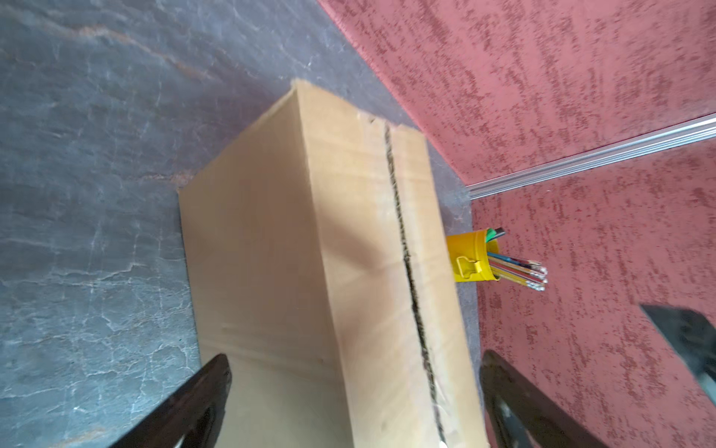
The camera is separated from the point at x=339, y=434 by 4 in.
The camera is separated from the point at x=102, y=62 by 7 in.
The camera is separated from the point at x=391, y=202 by 6 in.
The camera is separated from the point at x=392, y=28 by 18 in.
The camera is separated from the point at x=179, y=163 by 9 in.
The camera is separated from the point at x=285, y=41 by 13 in.
